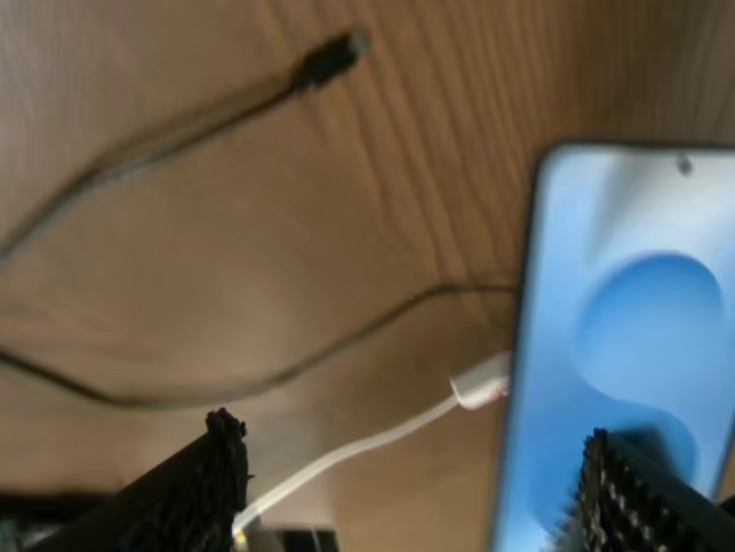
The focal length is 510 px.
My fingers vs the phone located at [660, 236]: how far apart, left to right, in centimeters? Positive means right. 6.3
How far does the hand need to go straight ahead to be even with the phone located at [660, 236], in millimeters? 51
